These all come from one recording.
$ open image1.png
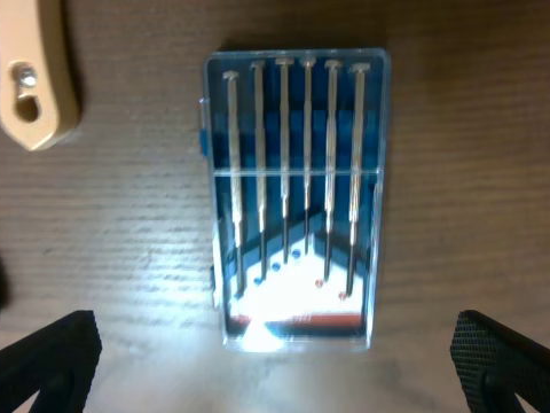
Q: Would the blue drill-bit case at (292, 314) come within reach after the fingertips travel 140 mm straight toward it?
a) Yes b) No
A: a)
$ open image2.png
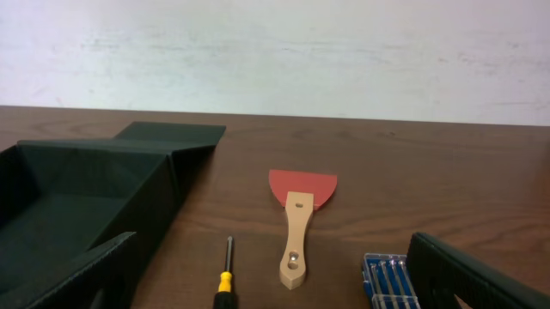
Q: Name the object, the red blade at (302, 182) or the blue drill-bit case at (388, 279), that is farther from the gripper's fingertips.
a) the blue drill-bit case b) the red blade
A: b)
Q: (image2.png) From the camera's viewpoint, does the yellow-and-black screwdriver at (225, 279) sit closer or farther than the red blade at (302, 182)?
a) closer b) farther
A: a)
